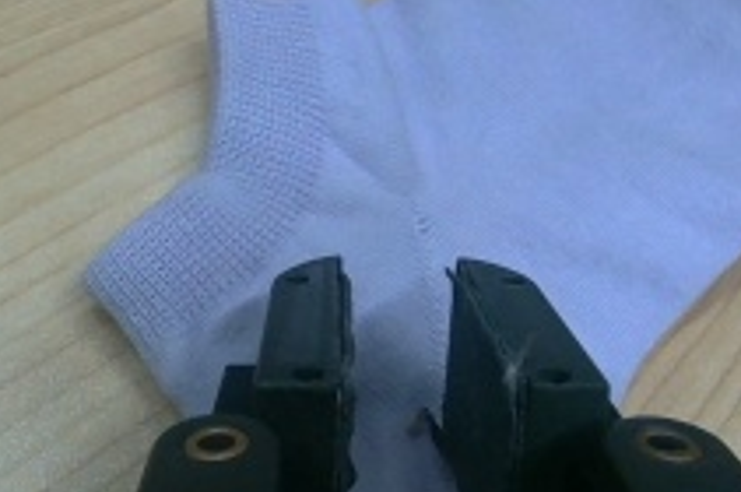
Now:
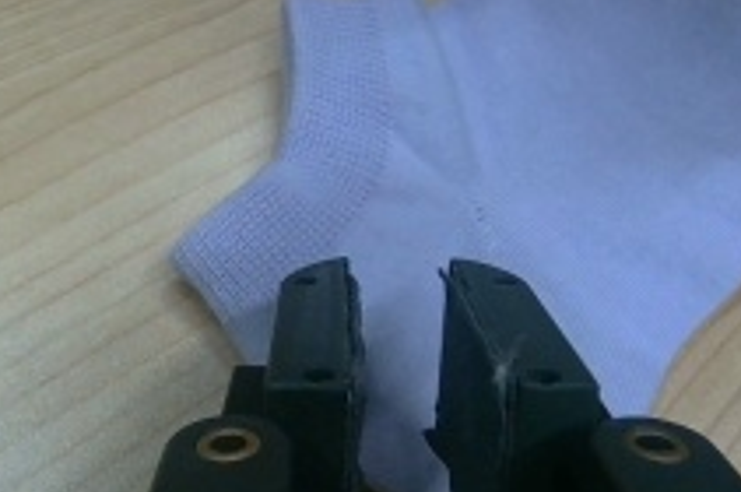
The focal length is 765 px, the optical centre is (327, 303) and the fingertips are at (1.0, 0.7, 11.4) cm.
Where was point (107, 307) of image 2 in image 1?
[13, 337]
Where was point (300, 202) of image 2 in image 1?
[225, 216]
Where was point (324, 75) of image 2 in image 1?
[253, 78]
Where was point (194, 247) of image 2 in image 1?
[107, 269]
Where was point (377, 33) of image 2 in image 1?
[311, 32]
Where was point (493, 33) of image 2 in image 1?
[436, 30]
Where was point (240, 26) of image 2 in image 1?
[164, 27]
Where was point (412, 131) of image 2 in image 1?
[350, 137]
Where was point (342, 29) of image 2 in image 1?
[273, 29]
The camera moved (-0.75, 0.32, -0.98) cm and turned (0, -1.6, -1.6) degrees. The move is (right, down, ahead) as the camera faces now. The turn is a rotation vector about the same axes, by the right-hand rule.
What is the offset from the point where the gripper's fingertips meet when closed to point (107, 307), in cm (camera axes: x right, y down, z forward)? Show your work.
Match in image 1: (13, 337)
Lens distortion: small
With the camera's turn undone = (13, 337) rotated by (0, 1.6, 1.6) degrees = (37, 328)
Parallax in x = 37 - 107 = -70 px
Pixels from centre = 37 - 327 = -290 px
Depth = (focal length · move right - pixels from centre · move ahead) / parallax = (765 · (-0.75) - (-290) · (-0.98)) / (-70) = (-573.75 - 284.2) / (-70) = -857.95 / (-70) = 12.3 cm
Right of the camera = (x - centre x) · depth / focal length = (107 - 327) · 12.3 / 765 = -3.5 cm
Down from the camera = (y - centre y) · depth / focal length = (307 - 303) · 12.3 / 765 = 0.1 cm
From the fingertips = (right, down, depth) - fingertips = (-3.5, 0.1, 12.3) - (1.0, 0.7, 11.4) = (-4.5, -0.6, 0.9) cm
Is that point where the fingertips would close? maybe
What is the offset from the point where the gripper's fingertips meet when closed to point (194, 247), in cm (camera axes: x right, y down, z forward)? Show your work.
Match in image 1: (107, 269)
Lens distortion: small
With the camera's turn undone = (107, 269) rotated by (0, 1.6, 1.6) degrees = (131, 263)
Parallax in x = 131 - 194 = -63 px
Pixels from centre = 131 - 327 = -196 px
Depth = (focal length · move right - pixels from centre · move ahead) / parallax = (765 · (-0.75) - (-196) · (-0.98)) / (-63) = (-573.75 - 192.08) / (-63) = -765.83 / (-63) = 12.2 cm
Right of the camera = (x - centre x) · depth / focal length = (194 - 327) · 12.2 / 765 = -2.1 cm
Down from the camera = (y - centre y) · depth / focal length = (247 - 303) · 12.2 / 765 = -0.9 cm
From the fingertips = (right, down, depth) - fingertips = (-2.1, -0.9, 12.2) - (1.0, 0.7, 11.4) = (-3.1, -1.6, 0.8) cm
Is that point where the fingertips would close? maybe
